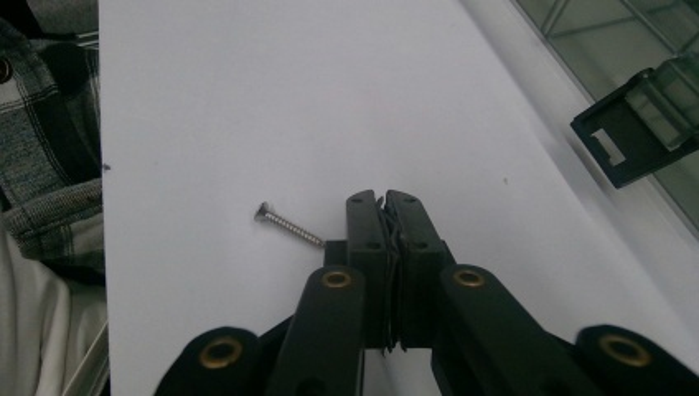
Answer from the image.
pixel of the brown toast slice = not visible
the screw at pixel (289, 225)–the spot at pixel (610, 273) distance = 10.0 centimetres
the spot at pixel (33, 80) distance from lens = 18.5 centimetres
